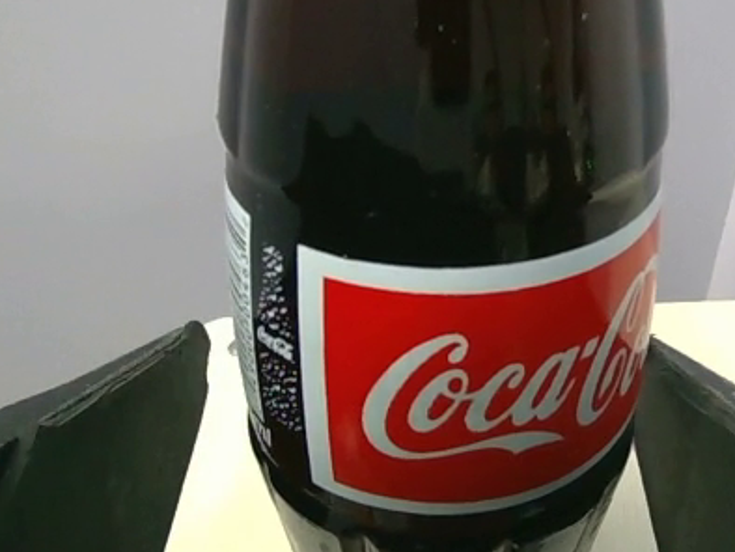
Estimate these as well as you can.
Along the camera's viewing axis, pixel (347,260) is 75 mm out.
Along the camera's viewing axis, pixel (715,422) is 97 mm out.
Along the camera's viewing axis, pixel (129,189) is 519 mm out.
Along the camera's viewing axis, pixel (721,383) is 109 mm out.
Along the camera's viewing axis, pixel (500,457) is 84 mm out.
Along the camera's viewing axis, pixel (19,303) is 551 mm out.
Relative to the camera, pixel (416,176) sits at a depth of 70 mm.
